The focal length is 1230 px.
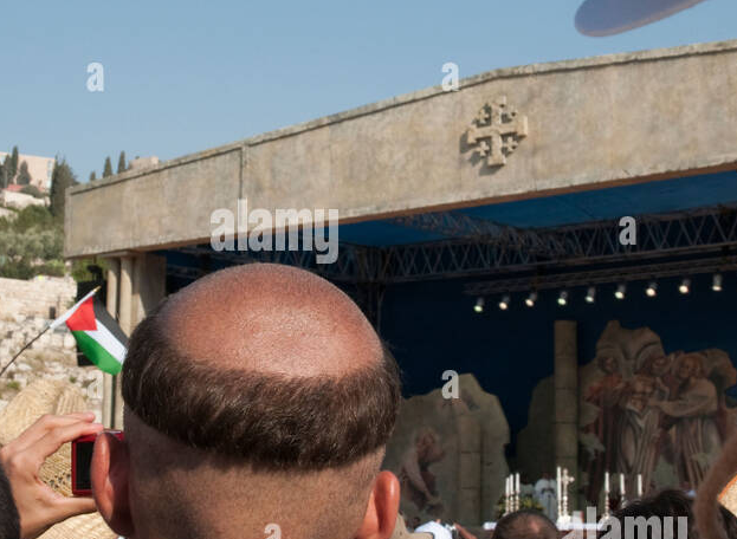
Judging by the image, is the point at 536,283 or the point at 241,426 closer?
the point at 241,426

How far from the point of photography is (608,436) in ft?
61.1

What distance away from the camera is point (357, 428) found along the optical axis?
5.44 feet

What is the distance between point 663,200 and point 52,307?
31622 millimetres

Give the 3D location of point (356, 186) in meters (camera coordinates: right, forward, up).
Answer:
(-0.16, 15.90, 1.07)

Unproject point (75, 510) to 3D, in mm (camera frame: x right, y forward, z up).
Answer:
(-653, 2688, -537)

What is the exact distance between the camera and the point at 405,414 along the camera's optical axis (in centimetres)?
1980

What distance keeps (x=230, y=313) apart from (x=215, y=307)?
0.10ft

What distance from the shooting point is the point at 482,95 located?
14.5m

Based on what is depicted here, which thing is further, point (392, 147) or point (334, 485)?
point (392, 147)

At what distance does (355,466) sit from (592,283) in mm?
16561

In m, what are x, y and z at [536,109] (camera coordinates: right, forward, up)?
(1.88, 14.06, 1.80)

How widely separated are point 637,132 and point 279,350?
39.8ft

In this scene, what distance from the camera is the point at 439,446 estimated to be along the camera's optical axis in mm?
19227

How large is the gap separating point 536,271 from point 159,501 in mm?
16847

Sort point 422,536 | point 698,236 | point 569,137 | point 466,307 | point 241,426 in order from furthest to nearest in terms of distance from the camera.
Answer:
point 466,307, point 698,236, point 569,137, point 422,536, point 241,426

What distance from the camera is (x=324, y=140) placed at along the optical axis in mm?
16281

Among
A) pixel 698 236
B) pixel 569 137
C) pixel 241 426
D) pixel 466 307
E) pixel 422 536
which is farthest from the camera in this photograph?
pixel 466 307

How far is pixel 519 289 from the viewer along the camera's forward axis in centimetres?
1858

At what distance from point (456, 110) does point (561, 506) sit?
6.75m

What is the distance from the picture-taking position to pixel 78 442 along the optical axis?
237cm

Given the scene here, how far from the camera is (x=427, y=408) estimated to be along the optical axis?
1943cm

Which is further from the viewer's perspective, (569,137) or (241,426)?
(569,137)
